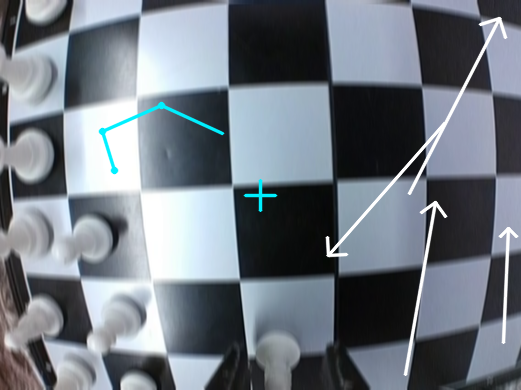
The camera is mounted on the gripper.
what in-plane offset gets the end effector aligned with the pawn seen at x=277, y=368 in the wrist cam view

Left by 0.3 cm; down by 0.1 cm.

